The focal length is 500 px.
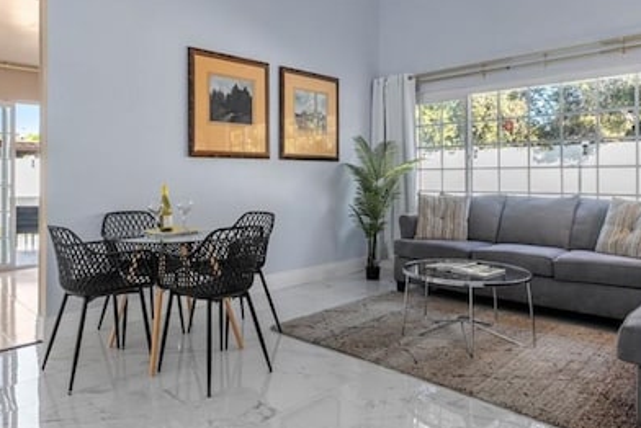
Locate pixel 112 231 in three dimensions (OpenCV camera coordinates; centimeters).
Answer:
(-152, 12, 351)

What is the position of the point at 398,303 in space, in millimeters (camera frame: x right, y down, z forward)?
(650, 754, 4363)

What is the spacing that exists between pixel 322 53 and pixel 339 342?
10.5ft

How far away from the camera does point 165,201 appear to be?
10.4 feet

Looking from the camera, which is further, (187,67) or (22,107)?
(22,107)

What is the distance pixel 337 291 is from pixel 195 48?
2.56m

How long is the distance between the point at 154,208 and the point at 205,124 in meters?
0.97

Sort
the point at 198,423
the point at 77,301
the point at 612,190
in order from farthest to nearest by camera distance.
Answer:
the point at 612,190 > the point at 77,301 > the point at 198,423

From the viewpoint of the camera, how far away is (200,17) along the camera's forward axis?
4.05m

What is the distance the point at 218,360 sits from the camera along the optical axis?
301 centimetres

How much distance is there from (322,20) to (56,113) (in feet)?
9.99

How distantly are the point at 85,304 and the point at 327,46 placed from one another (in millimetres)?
3793

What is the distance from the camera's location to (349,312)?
158 inches

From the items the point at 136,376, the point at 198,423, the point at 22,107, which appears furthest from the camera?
the point at 22,107

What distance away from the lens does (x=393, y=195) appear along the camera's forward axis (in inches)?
218

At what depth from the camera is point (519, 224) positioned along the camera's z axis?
4816 mm

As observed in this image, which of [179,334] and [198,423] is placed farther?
[179,334]

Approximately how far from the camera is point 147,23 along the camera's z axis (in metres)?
3.69

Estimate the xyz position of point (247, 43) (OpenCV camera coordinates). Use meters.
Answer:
(-0.68, -1.58, 4.47)

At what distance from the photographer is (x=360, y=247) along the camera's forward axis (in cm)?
583

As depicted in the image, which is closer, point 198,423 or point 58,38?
point 198,423

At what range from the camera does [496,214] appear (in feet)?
16.4

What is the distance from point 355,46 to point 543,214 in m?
2.69
